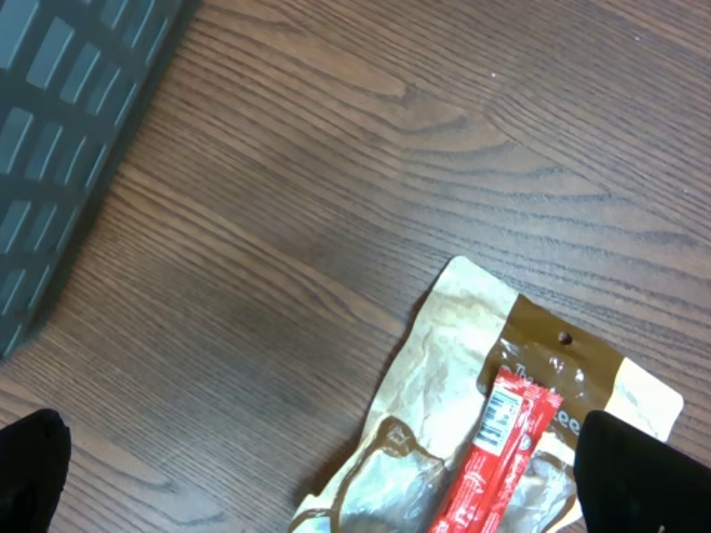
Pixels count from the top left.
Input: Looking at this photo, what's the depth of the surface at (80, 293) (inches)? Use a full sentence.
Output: In camera coordinates, the surface at (80, 293) has a depth of 11.5 in.
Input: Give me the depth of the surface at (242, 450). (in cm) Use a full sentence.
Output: From the viewpoint of this photo, the surface at (242, 450) is 29.3 cm away.
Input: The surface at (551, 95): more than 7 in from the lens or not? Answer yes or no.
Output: yes
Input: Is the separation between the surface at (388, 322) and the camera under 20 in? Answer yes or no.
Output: yes
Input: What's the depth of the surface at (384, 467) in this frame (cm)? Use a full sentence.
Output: The surface at (384, 467) appears at a camera distance of 27.7 cm.
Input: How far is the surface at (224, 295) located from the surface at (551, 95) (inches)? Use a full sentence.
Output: The Euclidean distance from the surface at (224, 295) to the surface at (551, 95) measures 8.9 in.
